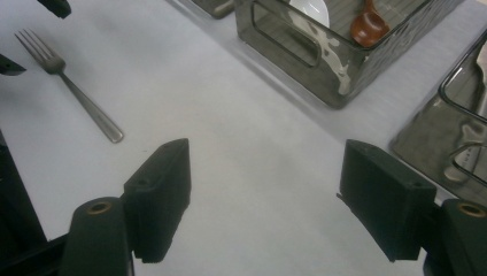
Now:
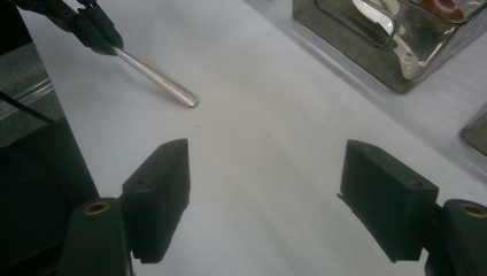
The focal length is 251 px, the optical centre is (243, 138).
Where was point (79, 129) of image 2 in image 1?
[20, 161]
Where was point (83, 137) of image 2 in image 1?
[24, 169]
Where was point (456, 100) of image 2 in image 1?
[386, 113]
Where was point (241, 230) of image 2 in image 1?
[186, 255]
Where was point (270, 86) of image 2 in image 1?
[216, 107]
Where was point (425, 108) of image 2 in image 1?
[359, 122]
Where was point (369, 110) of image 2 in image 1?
[309, 127]
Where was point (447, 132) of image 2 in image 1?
[378, 144]
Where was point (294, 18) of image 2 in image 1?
[240, 38]
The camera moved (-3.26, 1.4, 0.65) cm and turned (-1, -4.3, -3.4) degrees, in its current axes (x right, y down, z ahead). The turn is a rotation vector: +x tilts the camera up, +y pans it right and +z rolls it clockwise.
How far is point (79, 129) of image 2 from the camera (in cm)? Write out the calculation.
Same point in image 1: (20, 161)
Lens distortion: small
With the camera's turn undone = (20, 161) rotated by (1, 4.3, 3.4) degrees = (51, 143)
Disparity in x = 51 - 79 = -28 px
Pixels from centre = 51 - 243 = -192 px
Depth = (focal length * move right - pixels from centre * move ahead) / disparity = (251 * (-3.26) - (-192) * 0.65) / (-28) = (-818.26 - (-124.8)) / (-28) = -693.46 / (-28) = 24.8 cm
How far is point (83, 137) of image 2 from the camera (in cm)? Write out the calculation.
Same point in image 1: (24, 169)
Lens distortion: small
With the camera's turn undone = (24, 169) rotated by (1, 4.3, 3.4) degrees = (54, 151)
Disparity in x = 54 - 83 = -29 px
Pixels from centre = 54 - 243 = -189 px
Depth = (focal length * move right - pixels from centre * move ahead) / disparity = (251 * (-3.26) - (-189) * 0.65) / (-29) = (-818.26 - (-122.85)) / (-29) = -695.41 / (-29) = 24.0 cm
